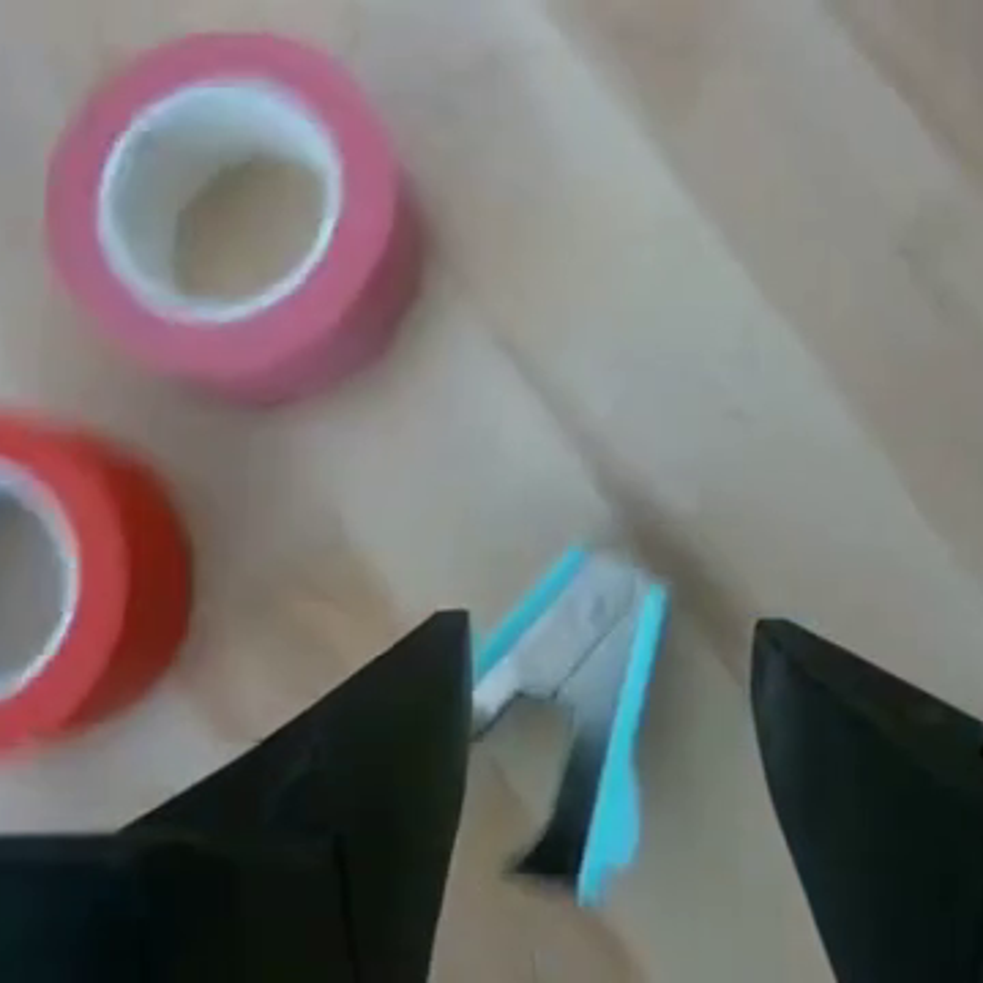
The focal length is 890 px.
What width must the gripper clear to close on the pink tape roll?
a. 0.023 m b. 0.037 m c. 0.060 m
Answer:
c.
